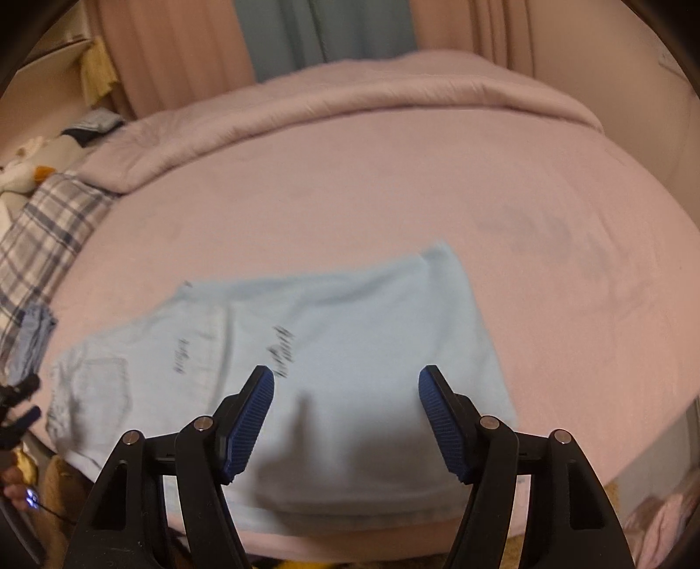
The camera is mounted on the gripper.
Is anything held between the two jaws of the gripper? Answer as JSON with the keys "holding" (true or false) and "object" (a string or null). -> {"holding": false, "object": null}
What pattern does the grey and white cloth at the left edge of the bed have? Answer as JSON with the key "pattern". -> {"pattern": "plaid"}
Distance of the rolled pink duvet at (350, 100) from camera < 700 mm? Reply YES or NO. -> YES.
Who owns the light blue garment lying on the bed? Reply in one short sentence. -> I can't tell from the photo who owns it.
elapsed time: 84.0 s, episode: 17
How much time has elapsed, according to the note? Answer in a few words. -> 84.0 seconds
